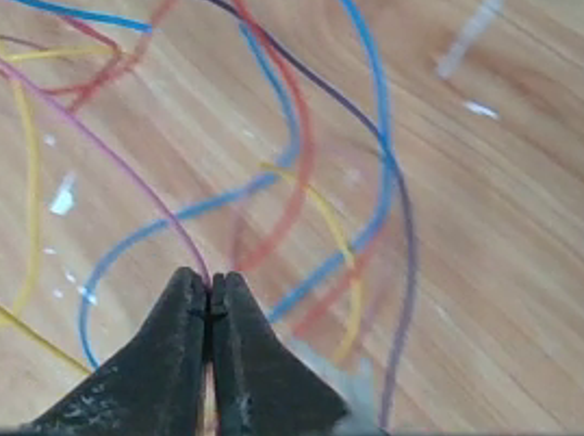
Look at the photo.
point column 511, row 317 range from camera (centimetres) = 25
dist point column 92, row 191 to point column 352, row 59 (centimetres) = 11
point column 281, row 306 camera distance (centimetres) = 28
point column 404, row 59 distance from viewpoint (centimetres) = 29
